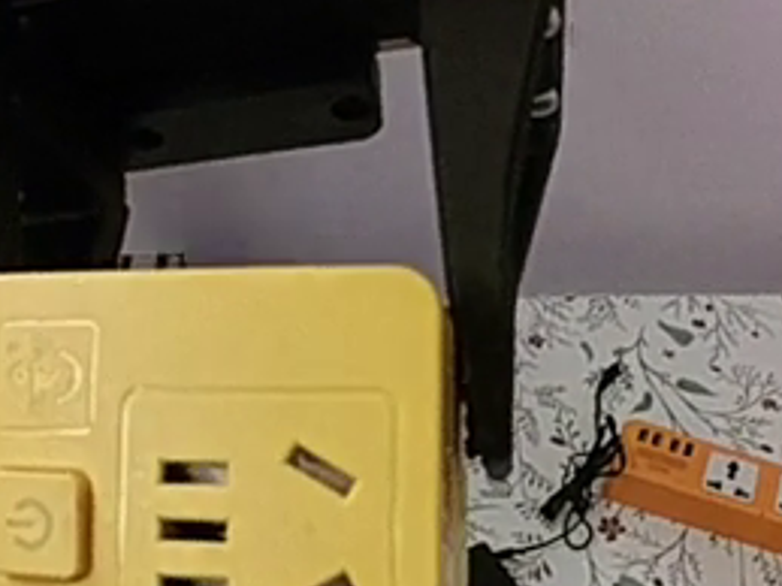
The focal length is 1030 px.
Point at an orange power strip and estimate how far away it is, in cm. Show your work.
Position in the image: (732, 493)
Endpoints: (720, 532), (744, 454)
Span in the image = √((744 - 720)² + (532 - 454)²) = 82 px
Real span ≈ 5.3 cm
Distance from the camera = focal length × real span / span in the image = 1030 × 5.3 / 82 = 66.6 cm
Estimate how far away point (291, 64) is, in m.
0.176
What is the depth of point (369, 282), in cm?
11.1
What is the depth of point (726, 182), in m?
0.830
